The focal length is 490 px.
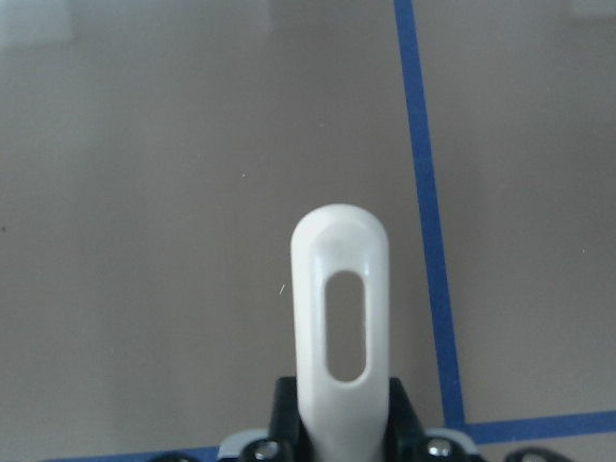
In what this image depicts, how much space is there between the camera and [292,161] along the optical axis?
0.249 metres

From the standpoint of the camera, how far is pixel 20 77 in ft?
0.818

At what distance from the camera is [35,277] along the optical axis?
0.235 meters

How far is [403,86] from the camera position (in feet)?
0.843

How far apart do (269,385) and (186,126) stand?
0.134 m

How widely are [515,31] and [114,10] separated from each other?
212 millimetres

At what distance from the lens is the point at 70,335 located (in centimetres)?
23.2

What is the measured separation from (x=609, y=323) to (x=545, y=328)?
3.2 cm

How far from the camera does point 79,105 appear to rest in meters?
0.248

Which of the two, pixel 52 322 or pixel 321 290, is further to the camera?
pixel 52 322

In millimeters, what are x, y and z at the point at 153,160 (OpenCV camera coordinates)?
(-77, -35, 246)

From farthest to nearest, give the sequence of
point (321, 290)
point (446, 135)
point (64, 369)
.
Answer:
point (446, 135), point (64, 369), point (321, 290)

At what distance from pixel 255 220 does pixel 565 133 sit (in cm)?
16.6

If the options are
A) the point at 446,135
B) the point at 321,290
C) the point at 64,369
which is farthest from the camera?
the point at 446,135

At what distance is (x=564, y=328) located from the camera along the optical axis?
243 millimetres

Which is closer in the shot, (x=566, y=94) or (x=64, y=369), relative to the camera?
(x=64, y=369)

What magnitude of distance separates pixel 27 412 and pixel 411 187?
0.694 feet

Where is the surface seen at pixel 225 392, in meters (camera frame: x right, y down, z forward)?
(-0.039, 0.076, 0.231)

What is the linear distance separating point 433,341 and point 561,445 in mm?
77

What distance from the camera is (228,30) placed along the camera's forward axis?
25.7 centimetres

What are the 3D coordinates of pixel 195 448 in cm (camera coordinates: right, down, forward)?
(-5.2, 10.0, 22.7)

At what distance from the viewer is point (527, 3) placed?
266 mm
